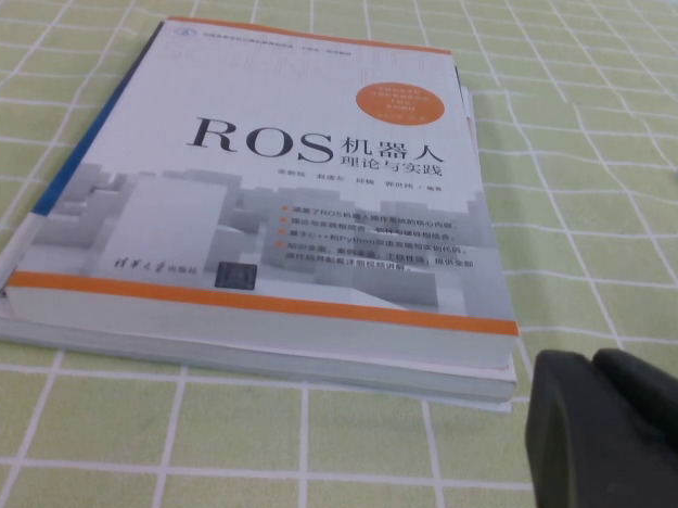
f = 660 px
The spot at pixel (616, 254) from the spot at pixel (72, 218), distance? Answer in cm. 27 centimetres
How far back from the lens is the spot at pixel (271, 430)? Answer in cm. 26 centimetres
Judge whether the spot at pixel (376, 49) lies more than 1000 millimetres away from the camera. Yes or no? no
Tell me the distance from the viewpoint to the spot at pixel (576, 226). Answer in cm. 36 centimetres
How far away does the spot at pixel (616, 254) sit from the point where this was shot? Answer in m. 0.34 metres
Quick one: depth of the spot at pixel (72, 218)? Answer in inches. 12 inches
